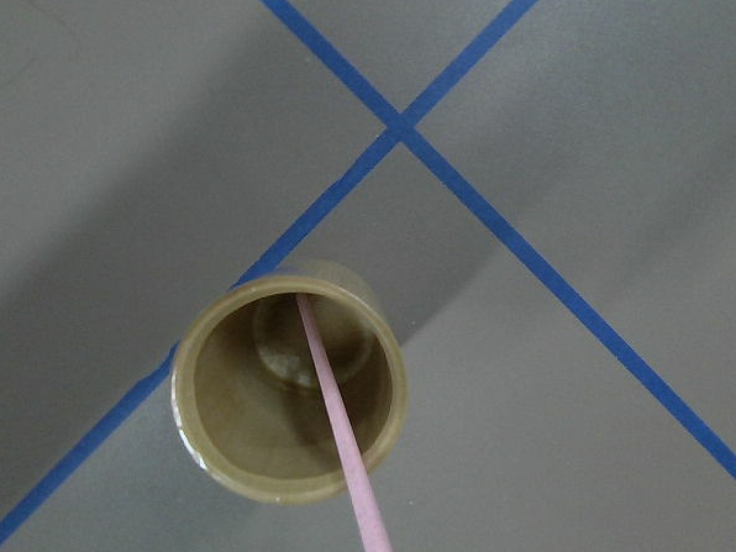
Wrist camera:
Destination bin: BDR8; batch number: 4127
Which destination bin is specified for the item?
The specified destination bin is BDR8.
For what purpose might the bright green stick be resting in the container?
The stick is pink, not green.
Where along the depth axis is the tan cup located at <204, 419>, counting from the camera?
0.208 meters
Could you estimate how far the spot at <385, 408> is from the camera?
0.213 meters
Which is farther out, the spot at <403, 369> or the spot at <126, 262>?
the spot at <126, 262>
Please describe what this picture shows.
The picture shows a tan cup with a thin pink stick extending into it, on a grey surface marked with crossing blue lines.
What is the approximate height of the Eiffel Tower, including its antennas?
Approximately 330 metres.
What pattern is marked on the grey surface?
Two straight blue strips cross each other to form an X shape.
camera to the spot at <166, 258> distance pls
0.321 meters
